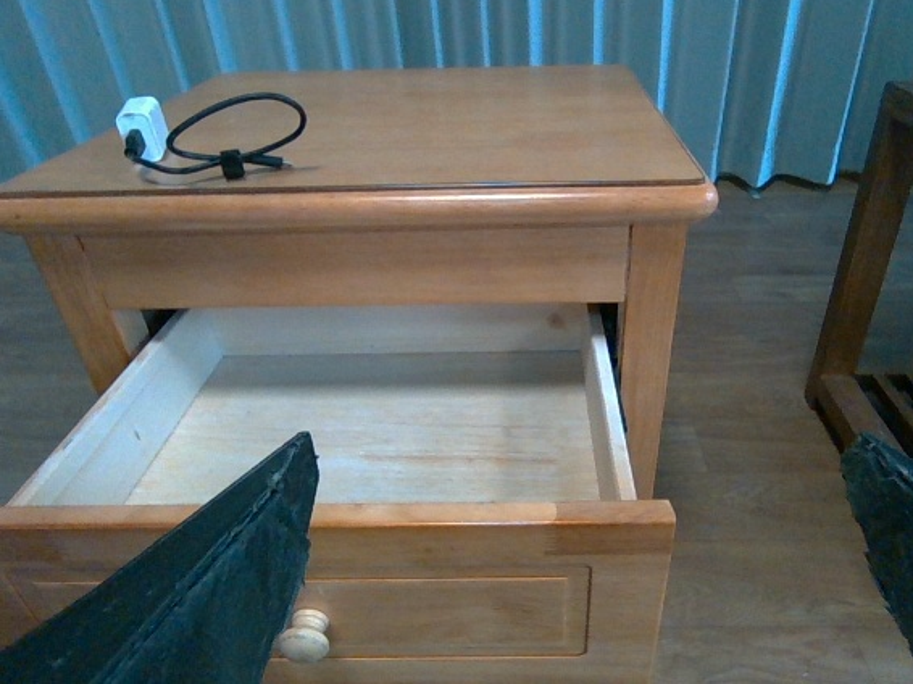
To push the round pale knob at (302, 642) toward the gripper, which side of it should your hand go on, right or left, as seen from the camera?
left

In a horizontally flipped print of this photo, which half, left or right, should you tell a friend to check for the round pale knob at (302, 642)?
right

